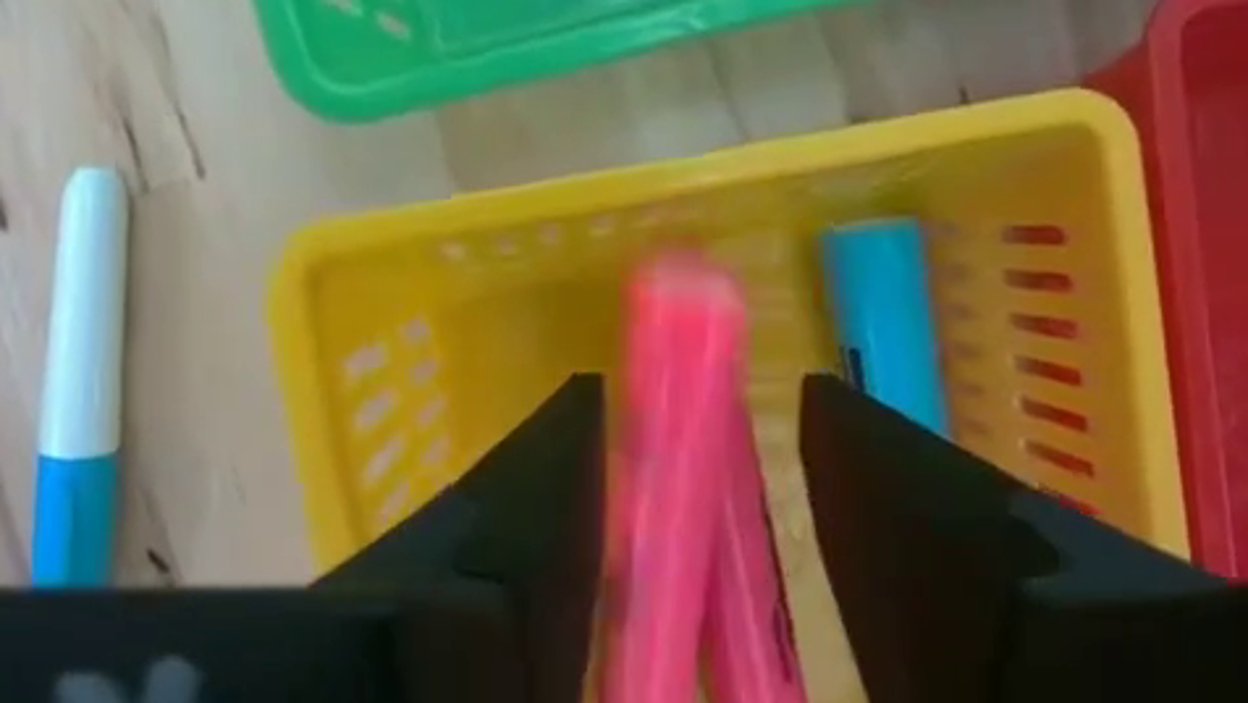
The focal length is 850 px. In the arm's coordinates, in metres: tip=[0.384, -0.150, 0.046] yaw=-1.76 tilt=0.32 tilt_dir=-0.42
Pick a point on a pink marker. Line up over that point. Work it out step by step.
Pink marker: at (682, 465)
Going straight down, the gripper lands at: (703, 401)
Offset right in the picture ~ -0.004 m
Offset up in the picture ~ -0.007 m
Picture right, in the arm's axes = (cos(yaw), sin(yaw)) = (cos(-1.76), sin(-1.76)) = (-0.188, -0.982)
Picture up, in the arm's axes = (-sin(yaw), cos(yaw)) = (0.982, -0.188)
Move = offset right * picture right + offset up * picture up = -0.004 * (-0.188, -0.982) + (-0.007) * (0.982, -0.188) = (-0.006, 0.005) m
New position = tip + move = (0.384, -0.150) + (-0.006, 0.005) = (0.378, -0.145) m
Distance to move = sqrt((-0.006)**2 + 0.005**2) = 0.008 m
Lined up already (within 0.02 m)? 0.008 < 0.02, so yes
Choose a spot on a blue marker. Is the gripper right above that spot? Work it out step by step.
Blue marker: at (882, 316)
Going straight down, the gripper lands at: (703, 401)
Offset right in the picture ~ 0.037 m
Offset up in the picture ~ 0.006 m
Picture right, in the arm's axes = (cos(yaw), sin(yaw)) = (cos(-1.76), sin(-1.76)) = (-0.188, -0.982)
Picture up, in the arm's axes = (-sin(yaw), cos(yaw)) = (0.982, -0.188)
Move = offset right * picture right + offset up * picture up = 0.037 * (-0.188, -0.982) + 0.006 * (0.982, -0.188) = (-0.001, -0.037) m
New position = tip + move = (0.384, -0.150) + (-0.001, -0.037) = (0.383, -0.187) m
Distance to move = sqrt((-0.001)**2 + (-0.037)**2) = 0.037 m
Lined up (within 0.02 m)? 0.037 >= 0.02, so no
